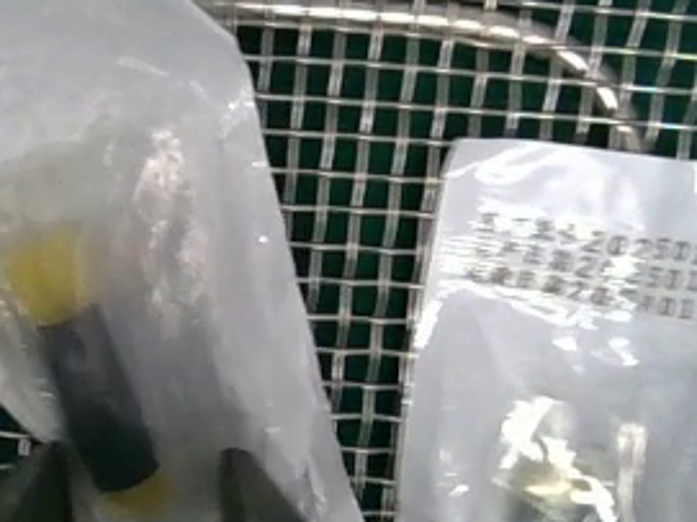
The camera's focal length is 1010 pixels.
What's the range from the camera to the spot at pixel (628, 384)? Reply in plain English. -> Roughly 6.0 in from the viewpoint.
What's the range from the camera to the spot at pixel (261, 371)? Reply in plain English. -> Roughly 5.1 in from the viewpoint.
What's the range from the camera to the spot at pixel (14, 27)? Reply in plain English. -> Roughly 4.5 in from the viewpoint.
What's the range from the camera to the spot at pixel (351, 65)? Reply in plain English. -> Roughly 5.5 in from the viewpoint.
